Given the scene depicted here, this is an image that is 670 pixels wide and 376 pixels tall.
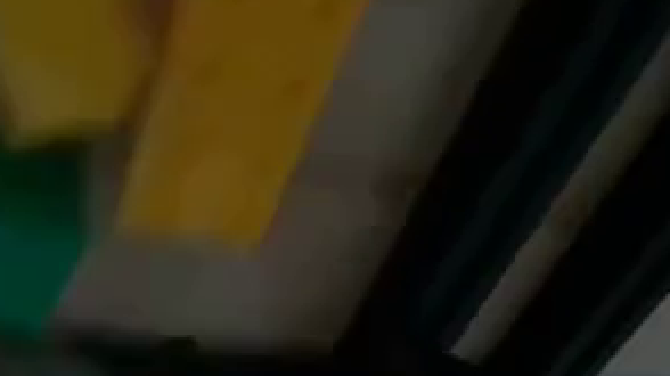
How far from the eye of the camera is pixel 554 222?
0.215 meters

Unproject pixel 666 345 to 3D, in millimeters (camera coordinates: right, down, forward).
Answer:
(114, 55, 271)

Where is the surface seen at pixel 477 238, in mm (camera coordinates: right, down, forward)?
(35, 13, 194)

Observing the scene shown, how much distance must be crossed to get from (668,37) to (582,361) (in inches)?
4.08

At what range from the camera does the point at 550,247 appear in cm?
22.1

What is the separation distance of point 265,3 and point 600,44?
3.00 inches

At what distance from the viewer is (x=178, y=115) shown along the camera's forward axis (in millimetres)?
136

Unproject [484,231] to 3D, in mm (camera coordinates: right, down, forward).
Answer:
(37, 11, 193)

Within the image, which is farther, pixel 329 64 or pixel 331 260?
pixel 331 260

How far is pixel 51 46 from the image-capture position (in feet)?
0.374

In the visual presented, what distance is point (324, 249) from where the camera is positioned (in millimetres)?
202

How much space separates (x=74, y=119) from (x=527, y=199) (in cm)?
11.4

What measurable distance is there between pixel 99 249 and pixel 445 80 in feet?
0.306

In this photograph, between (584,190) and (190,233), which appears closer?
(190,233)

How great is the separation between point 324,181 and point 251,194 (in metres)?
0.035

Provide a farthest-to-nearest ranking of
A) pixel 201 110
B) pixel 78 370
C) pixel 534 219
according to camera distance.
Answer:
pixel 534 219, pixel 78 370, pixel 201 110

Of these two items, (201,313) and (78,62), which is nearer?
(78,62)

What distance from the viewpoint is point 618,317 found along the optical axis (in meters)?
0.229

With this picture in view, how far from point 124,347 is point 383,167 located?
0.084 metres

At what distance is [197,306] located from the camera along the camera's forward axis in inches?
7.95

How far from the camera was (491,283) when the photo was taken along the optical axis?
0.670 feet

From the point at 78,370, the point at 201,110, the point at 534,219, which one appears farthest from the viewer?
the point at 534,219

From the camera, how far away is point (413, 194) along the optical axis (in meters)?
0.199
